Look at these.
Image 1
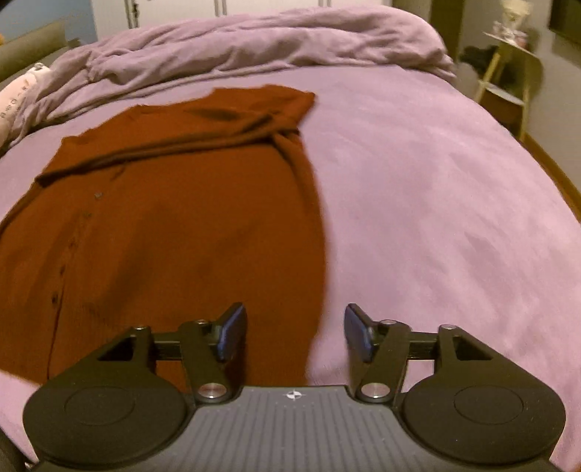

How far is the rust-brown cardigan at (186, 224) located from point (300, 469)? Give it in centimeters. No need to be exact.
20 cm
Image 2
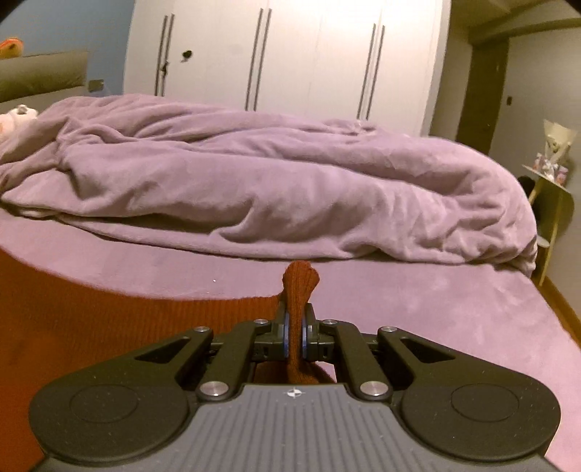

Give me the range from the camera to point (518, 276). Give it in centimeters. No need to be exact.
39 cm
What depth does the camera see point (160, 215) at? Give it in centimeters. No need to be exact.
37 cm
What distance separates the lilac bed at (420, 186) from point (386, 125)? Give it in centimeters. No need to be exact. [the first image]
14 cm
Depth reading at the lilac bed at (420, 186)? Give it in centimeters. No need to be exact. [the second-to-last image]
23 cm
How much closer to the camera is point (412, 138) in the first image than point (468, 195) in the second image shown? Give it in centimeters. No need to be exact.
13 cm
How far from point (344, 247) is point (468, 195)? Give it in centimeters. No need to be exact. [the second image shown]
28 cm
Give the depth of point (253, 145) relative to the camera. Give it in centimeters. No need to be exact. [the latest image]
49 cm
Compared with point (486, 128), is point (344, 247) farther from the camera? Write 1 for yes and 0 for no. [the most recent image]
0
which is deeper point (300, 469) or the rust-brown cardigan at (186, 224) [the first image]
The rust-brown cardigan at (186, 224)
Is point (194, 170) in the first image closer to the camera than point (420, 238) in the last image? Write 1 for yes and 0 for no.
1
